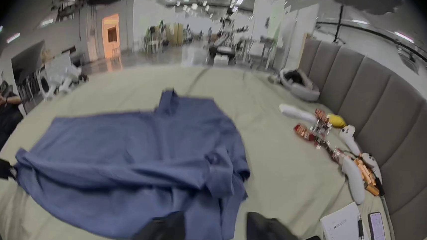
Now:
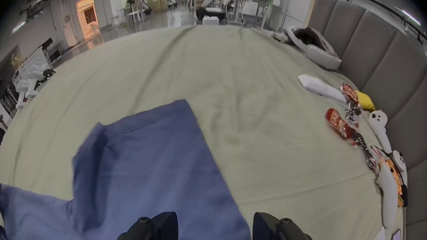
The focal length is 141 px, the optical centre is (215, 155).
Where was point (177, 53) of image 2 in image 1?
[199, 88]
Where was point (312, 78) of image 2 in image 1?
[289, 107]
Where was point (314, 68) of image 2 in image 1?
[295, 101]
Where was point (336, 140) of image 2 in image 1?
[301, 142]
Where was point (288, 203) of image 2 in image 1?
[261, 163]
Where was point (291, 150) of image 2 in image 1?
[264, 141]
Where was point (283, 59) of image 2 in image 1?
[271, 95]
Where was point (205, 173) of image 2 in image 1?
[216, 144]
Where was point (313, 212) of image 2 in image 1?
[278, 171]
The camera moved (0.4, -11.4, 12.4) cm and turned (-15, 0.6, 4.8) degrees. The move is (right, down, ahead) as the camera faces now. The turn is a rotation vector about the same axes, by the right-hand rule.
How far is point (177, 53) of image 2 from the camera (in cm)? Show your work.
In image 1: (199, 88)
Lens distortion: too large to triangulate
Depth ≈ 28.1 cm
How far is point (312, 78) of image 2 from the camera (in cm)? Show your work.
In image 1: (289, 107)
Lens distortion: too large to triangulate
Depth ≈ 24.1 cm
